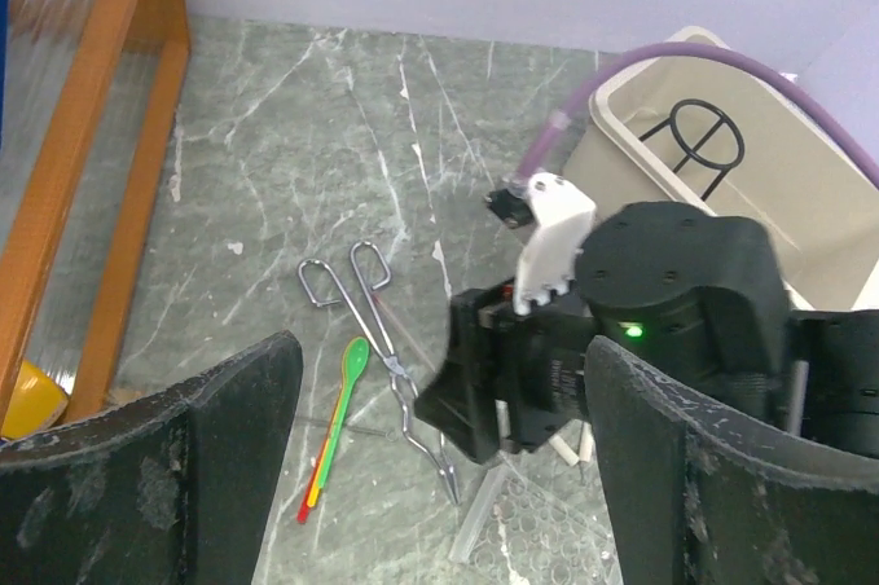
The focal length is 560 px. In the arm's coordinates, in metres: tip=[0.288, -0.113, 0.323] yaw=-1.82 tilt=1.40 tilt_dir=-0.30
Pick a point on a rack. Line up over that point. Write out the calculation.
Rack: pixel (121, 31)
Going straight down, the gripper lands at: (327, 494)
Gap right in the image ≈ -0.174 m
Gap up in the image ≈ 0.243 m
Image right, in the arm's axes = (cos(yaw), sin(yaw)) = (cos(-1.82), sin(-1.82)) = (-0.247, -0.969)
Image up, in the arm's axes = (-sin(yaw), cos(yaw)) = (0.969, -0.247)
Move = gap right × image right + gap up × image up = -0.174 × (-0.247, -0.969) + 0.243 × (0.969, -0.247) = (0.278, 0.109) m
Goal = tip + move = (0.288, -0.113) + (0.278, 0.109) = (0.566, -0.004) m
Distance to move = √(0.278² + 0.109²) = 0.299 m
Already lined up (within 0.02 m)? 0.299 ≥ 0.02, so no
